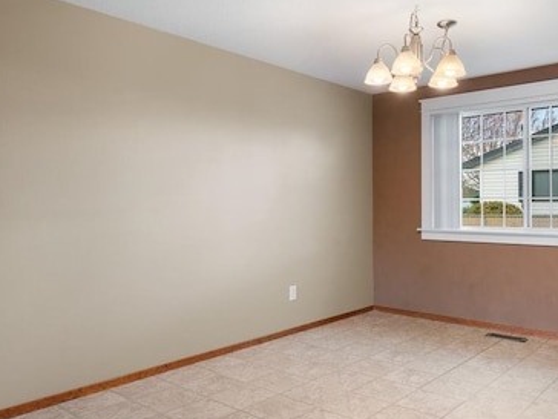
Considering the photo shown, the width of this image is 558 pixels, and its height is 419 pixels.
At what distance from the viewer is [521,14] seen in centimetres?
302

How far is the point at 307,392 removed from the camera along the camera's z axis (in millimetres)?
3154

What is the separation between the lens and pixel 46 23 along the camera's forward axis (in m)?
3.08

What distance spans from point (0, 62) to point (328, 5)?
6.13 feet

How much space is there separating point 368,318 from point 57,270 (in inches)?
119

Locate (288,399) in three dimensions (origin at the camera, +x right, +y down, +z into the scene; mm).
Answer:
(69, 1138, 3044)

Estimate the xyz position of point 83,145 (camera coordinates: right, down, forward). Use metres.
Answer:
(-1.19, -0.40, 3.24)

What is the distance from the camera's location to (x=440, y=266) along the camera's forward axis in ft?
15.9

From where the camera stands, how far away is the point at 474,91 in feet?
15.0

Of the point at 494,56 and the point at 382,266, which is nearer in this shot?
the point at 494,56

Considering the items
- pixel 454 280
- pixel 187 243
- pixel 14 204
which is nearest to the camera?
pixel 14 204

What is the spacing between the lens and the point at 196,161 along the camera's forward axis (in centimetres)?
384

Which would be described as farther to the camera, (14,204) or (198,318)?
(198,318)

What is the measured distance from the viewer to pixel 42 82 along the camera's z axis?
3.07 metres

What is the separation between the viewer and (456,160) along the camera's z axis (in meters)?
4.89

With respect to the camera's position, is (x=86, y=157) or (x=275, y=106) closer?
(x=86, y=157)

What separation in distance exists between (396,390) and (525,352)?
4.48ft

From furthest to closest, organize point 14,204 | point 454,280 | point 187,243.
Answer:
point 454,280
point 187,243
point 14,204

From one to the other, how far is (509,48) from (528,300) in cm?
215

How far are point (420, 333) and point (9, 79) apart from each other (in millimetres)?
3617

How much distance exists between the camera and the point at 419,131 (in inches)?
197

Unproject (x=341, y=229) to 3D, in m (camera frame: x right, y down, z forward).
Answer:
(0.64, 0.20, 5.05)

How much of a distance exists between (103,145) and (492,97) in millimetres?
3338
